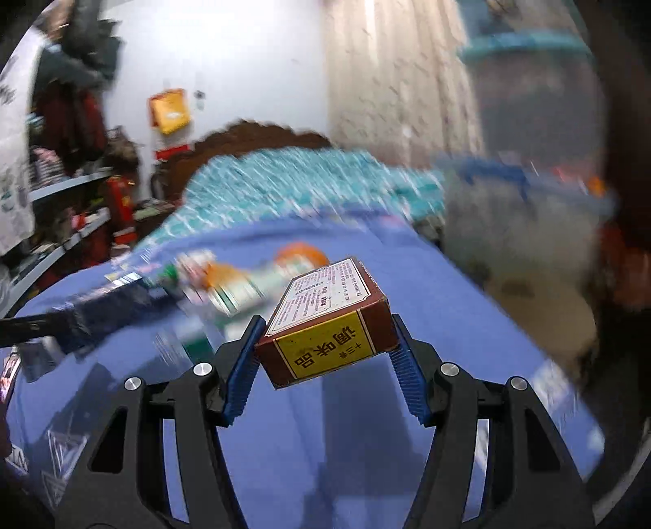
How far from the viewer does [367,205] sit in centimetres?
64.1

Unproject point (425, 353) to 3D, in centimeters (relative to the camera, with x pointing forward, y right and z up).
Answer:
(8.2, 3.7, -3.3)

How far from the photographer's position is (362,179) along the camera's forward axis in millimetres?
1285

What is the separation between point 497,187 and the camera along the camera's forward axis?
1.326ft

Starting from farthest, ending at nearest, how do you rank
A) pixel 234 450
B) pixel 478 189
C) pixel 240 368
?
pixel 478 189 → pixel 234 450 → pixel 240 368

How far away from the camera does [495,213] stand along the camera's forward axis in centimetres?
43.1

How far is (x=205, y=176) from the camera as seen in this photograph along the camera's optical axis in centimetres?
180.9

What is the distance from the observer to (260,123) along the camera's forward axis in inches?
84.10

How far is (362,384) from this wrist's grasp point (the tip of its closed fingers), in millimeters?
110

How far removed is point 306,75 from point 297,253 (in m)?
2.578

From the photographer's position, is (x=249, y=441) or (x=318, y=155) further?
(x=318, y=155)

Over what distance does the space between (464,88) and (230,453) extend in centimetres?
151.2

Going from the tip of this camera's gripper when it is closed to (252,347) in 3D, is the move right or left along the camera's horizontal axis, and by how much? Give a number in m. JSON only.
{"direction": "left", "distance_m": 0.030}

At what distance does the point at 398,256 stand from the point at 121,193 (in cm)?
225.0

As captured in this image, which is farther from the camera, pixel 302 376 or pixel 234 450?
pixel 234 450

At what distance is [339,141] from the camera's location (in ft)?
7.647

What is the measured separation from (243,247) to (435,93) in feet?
4.434

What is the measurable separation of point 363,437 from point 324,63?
9.704 feet

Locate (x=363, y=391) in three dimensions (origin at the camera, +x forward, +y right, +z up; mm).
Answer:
(199, 34, -113)

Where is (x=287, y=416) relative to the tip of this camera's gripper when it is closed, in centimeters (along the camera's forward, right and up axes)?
(5.0, -3.3, -9.1)

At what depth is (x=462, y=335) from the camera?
0.790 ft

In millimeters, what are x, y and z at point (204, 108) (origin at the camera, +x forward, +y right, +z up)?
(1867, -1145, 1473)

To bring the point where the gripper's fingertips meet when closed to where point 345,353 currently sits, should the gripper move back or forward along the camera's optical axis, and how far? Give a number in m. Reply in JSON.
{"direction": "back", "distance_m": 0.030}

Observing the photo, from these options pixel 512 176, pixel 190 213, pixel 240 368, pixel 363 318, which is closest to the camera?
pixel 240 368

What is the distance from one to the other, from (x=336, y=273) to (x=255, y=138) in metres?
2.392

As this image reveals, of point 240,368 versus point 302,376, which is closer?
point 240,368

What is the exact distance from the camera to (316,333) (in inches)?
3.83
